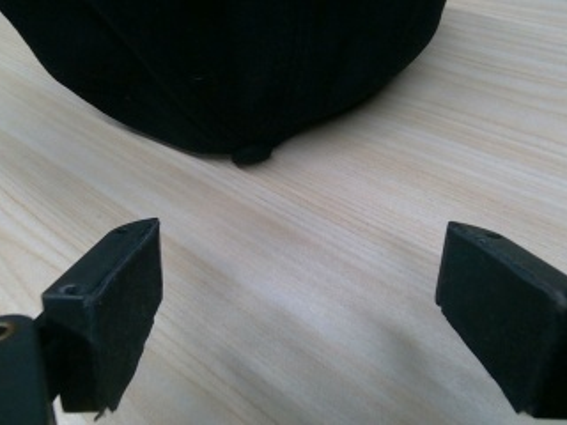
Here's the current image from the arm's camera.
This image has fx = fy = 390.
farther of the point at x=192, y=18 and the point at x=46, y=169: point at x=46, y=169
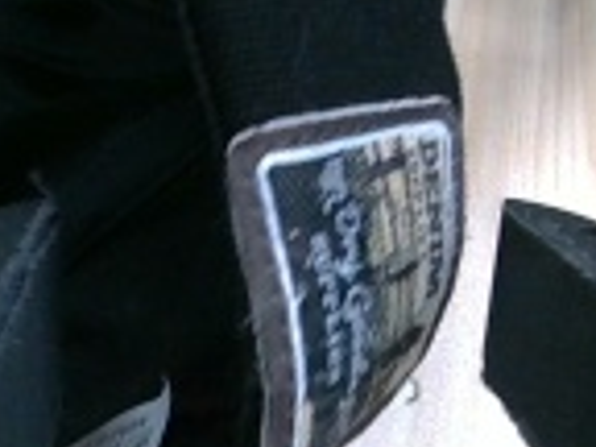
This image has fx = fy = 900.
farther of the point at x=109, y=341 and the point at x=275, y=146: point at x=109, y=341
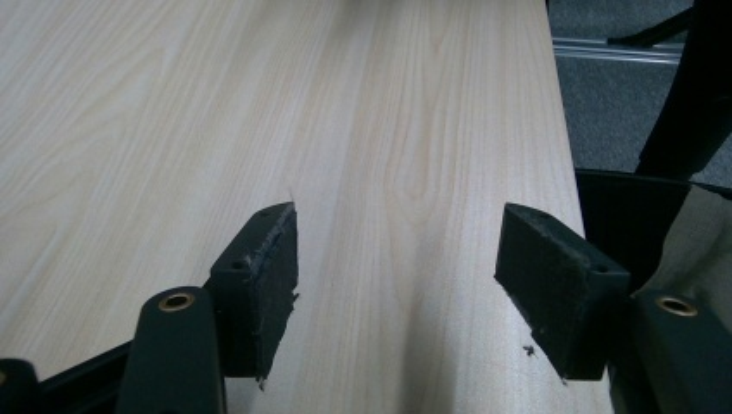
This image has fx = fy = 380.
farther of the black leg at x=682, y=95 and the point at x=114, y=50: black leg at x=682, y=95
